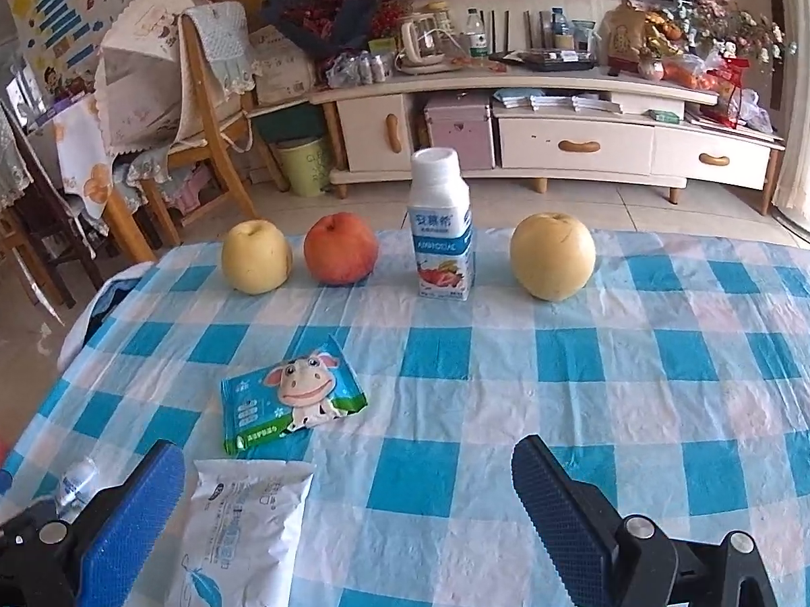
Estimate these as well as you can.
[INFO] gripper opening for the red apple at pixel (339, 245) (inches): 3.0
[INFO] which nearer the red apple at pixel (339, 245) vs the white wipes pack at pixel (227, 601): white wipes pack
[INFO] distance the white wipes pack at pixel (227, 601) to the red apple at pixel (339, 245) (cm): 32.3
